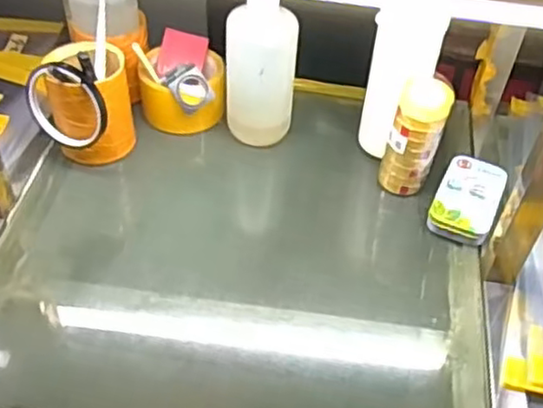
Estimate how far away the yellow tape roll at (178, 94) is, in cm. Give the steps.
Edges: (139, 91), (225, 91)
Physical size: about 9.7 cm
Size in pixels = 225 - 139 = 86 px
Focal length: about 660 px
Depth = focal length * physical size / size in pixels = 660 * 9.7 / 86 = 74.4 cm
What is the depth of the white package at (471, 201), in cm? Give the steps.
Edges: (483, 160), (452, 240)
Physical size: about 9.0 cm
Size in pixels = sqrt((483 - 452)^2 + (240 - 160)^2) = 86 px
Depth = focal length * physical size / size in pixels = 660 * 9.0 / 86 = 69.1 cm
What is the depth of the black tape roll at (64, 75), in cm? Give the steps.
Edges: (79, 56), (79, 150)
Physical size: about 9.3 cm
Size in pixels = 150 - 56 = 94 px
Depth = focal length * physical size / size in pixels = 660 * 9.3 / 94 = 65.3 cm
